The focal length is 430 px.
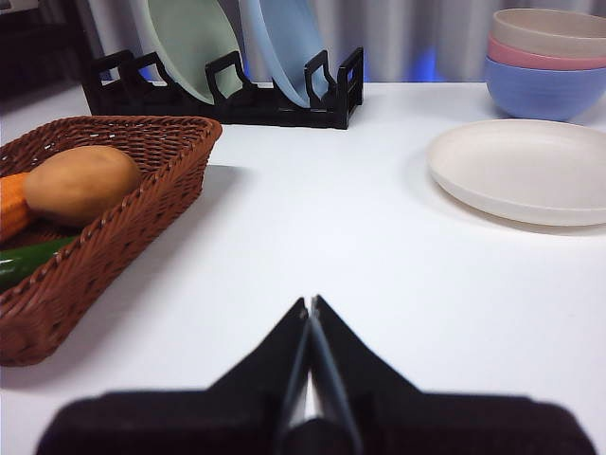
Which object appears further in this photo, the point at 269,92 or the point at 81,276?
the point at 269,92

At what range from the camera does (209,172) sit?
1.555 feet

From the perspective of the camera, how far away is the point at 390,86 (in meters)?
0.710

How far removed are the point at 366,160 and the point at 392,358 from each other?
273 mm

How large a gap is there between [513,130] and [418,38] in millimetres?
303

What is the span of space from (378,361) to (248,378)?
0.090ft

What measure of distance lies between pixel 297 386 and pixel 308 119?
50.4 cm

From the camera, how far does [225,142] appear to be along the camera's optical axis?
1.781ft

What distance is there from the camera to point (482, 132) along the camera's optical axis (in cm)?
46.9

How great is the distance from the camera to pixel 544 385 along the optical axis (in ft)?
0.746

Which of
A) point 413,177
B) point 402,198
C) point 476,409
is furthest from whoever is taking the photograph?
point 413,177

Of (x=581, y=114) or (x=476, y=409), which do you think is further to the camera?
(x=581, y=114)

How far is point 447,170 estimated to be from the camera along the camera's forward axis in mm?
420

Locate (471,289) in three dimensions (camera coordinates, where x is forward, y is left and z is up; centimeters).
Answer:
(29.1, -10.9, -4.3)

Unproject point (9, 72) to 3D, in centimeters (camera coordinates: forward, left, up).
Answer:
(76.2, 53.8, 27.5)

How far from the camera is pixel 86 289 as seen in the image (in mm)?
277

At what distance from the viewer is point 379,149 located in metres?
0.499

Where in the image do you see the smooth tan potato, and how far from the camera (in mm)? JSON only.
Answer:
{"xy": [81, 183], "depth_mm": 320}
